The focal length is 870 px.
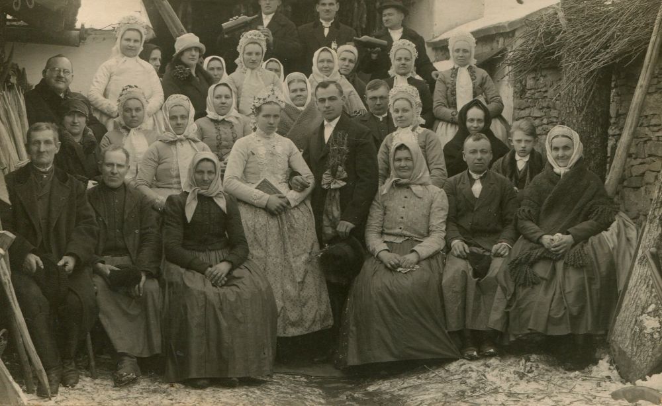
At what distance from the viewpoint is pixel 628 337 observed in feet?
20.4

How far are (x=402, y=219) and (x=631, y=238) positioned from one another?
5.85 ft

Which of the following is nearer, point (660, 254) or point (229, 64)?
point (660, 254)

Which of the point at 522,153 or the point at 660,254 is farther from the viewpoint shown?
the point at 522,153

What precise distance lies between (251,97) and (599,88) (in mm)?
3289

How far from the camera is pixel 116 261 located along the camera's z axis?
21.3 feet

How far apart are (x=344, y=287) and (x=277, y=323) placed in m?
0.72

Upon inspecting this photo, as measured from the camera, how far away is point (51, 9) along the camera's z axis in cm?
887

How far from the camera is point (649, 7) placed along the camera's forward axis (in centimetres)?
721

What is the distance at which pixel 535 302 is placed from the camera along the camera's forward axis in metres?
6.54

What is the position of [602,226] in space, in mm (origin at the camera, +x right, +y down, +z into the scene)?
(2079, 180, 6691)

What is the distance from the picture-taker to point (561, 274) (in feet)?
21.5

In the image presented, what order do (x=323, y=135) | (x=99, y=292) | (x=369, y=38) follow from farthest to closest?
(x=369, y=38)
(x=323, y=135)
(x=99, y=292)

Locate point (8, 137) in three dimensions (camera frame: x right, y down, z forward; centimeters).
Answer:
(-270, -55, 732)

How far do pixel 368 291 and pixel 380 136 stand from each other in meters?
1.77

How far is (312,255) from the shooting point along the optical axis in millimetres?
7117

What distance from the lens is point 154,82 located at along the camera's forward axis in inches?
338

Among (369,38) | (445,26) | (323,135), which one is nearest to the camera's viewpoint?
(323,135)

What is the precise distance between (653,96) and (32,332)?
5.31m

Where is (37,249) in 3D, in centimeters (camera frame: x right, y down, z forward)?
(-205, 33, 609)

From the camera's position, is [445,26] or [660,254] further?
[445,26]

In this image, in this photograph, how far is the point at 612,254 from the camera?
659cm

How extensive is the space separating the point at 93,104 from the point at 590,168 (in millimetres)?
4720
